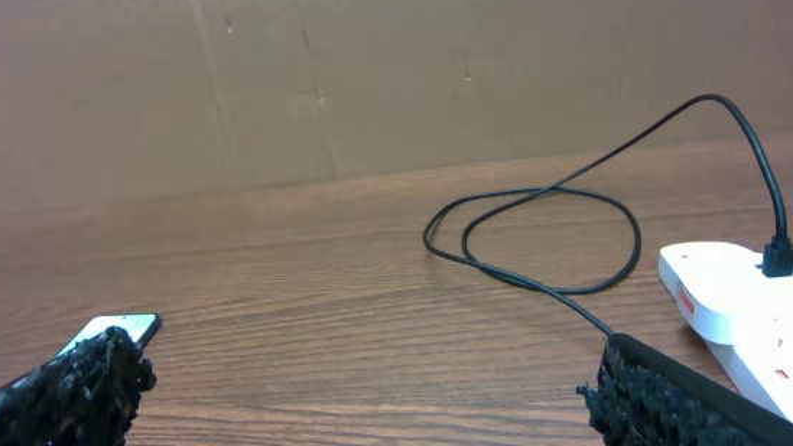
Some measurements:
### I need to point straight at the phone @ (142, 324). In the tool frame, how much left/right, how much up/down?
Left: 20.9 cm / down: 21.5 cm.

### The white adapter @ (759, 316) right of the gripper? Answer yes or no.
Yes.

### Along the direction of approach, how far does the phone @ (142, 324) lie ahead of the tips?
25.3 cm.

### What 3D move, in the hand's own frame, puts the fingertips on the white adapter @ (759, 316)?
Right: 21.0 cm / down: 10.1 cm / forward: 13.1 cm.

